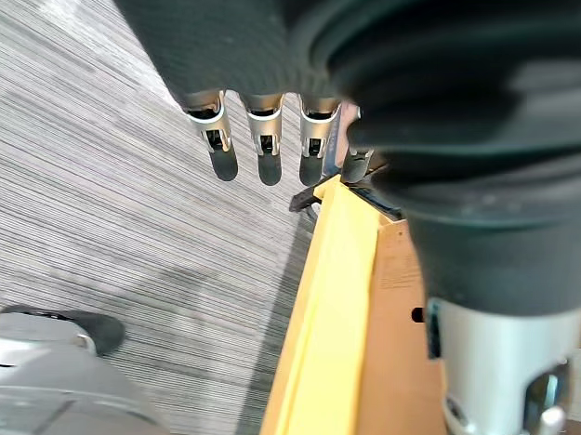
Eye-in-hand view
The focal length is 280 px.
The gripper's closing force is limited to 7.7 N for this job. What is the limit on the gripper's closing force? The gripper's closing force is limited to 7.7 N.
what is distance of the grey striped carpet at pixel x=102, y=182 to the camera 55.1 cm
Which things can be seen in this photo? In view are a robot hand with black and silver parts, a grey striped carpet, a yellow-edged object with a brown panel, and a grey and black object at the lower left.
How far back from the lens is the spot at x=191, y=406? 52.5 cm
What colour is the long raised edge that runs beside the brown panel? The long raised edge is yellow.
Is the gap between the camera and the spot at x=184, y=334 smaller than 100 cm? yes
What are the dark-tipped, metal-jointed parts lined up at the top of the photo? Robot fingers
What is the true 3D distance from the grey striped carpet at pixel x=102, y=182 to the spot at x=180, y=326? 31.7 cm
